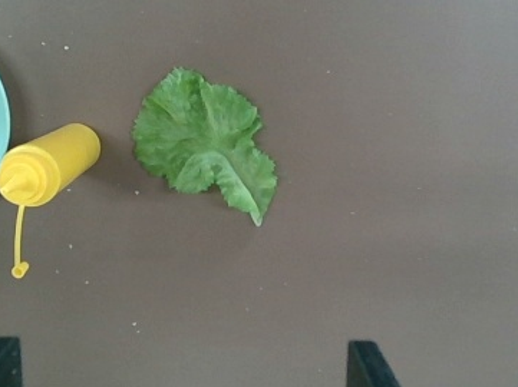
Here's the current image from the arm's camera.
If this photo were flipped vertically, top to bottom, would the green lettuce leaf @ <195, 126> be on the left or right side of the yellow squeeze bottle @ <39, 169>?
Right.
With image x growing to the right, if the target is the yellow squeeze bottle @ <39, 169> and the gripper is at the green lettuce leaf @ <195, 126>, is the error (target x minus gripper x) negative or positive?
Negative.
